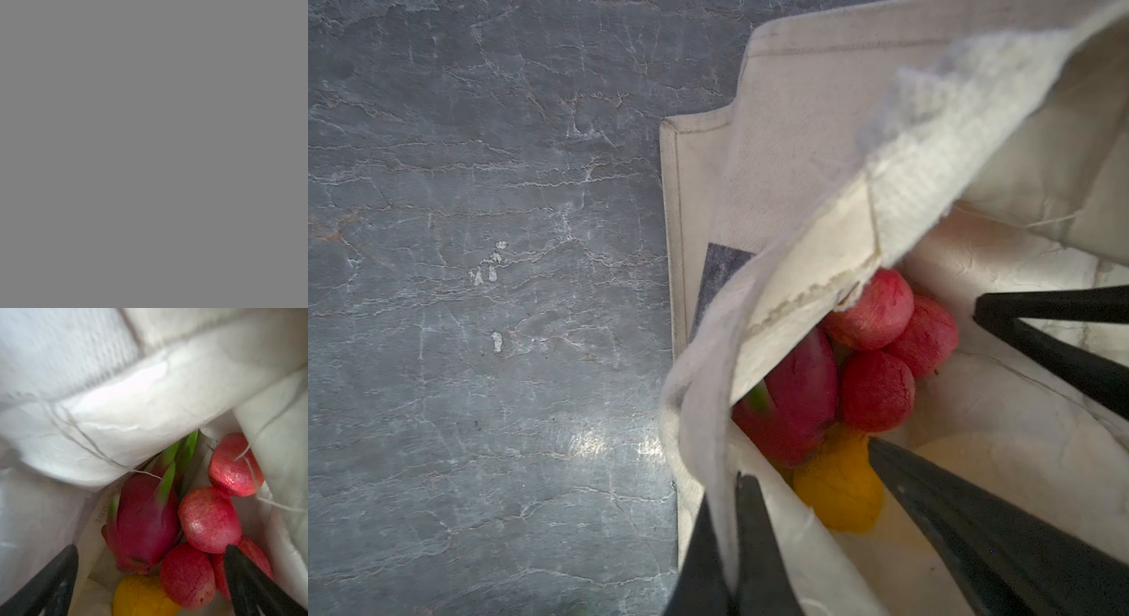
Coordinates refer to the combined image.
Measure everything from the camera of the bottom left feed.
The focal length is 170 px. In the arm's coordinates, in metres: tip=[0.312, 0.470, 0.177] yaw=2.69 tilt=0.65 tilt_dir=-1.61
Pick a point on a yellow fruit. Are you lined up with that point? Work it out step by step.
Yellow fruit: pixel (141, 598)
Spot straight below the gripper: (173, 517)
Gap right in the image ≈ -0.037 m
Gap up in the image ≈ -0.085 m
Image right, in the arm's axes = (cos(yaw), sin(yaw)) = (cos(2.69), sin(2.69)) = (-0.900, 0.436)
Image up, in the arm's axes = (-sin(yaw), cos(yaw)) = (-0.436, -0.900)
Move = gap right × image right + gap up × image up = -0.037 × (-0.900, 0.436) + (-0.085) × (-0.436, -0.900) = (0.070, 0.060) m
Goal = tip + move = (0.312, 0.470) + (0.070, 0.060) = (0.382, 0.530) m
Length of the move = √(0.070² + 0.060²) = 0.092 m
Lined up (within 0.02 m)? 0.092 ≥ 0.02, so no
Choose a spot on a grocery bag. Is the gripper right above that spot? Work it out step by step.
Grocery bag: pixel (168, 387)
Spot straight below the gripper: (173, 517)
Gap right in the image ≈ 0.021 m (measured parallel to the ground, though from here the point appears left of the landing spot)
Gap up in the image ≈ 0.065 m
Image right, in the arm's axes = (cos(yaw), sin(yaw)) = (cos(2.69), sin(2.69)) = (-0.900, 0.436)
Image up, in the arm's axes = (-sin(yaw), cos(yaw)) = (-0.436, -0.900)
Move = gap right × image right + gap up × image up = 0.021 × (-0.900, 0.436) + 0.065 × (-0.436, -0.900) = (-0.047, -0.049) m
Goal = tip + move = (0.312, 0.470) + (-0.047, -0.049) = (0.265, 0.421) m
Length of the move = √((-0.047)² + (-0.049)²) = 0.068 m
Lined up (within 0.02 m)? 0.068 ≥ 0.02, so no
